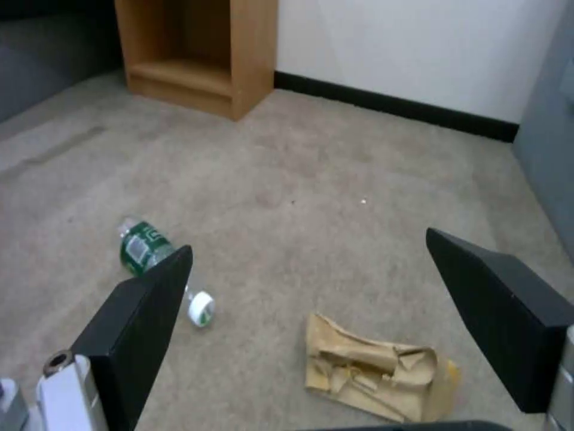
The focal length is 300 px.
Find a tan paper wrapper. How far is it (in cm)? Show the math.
Position in the image: (399, 382)
Edges: (306, 353), (453, 396)
Size in pixels = √((453 - 306)² + (396 - 353)²) = 153 px
Real size ≈ 16.6 cm
Depth = focal length × real size / size in pixels = 300 × 16.6 / 153 = 32.5 cm
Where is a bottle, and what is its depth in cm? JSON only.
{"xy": [146, 247], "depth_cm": 40.1}
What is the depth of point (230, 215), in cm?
57.1
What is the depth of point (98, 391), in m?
0.08
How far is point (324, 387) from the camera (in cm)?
33.6
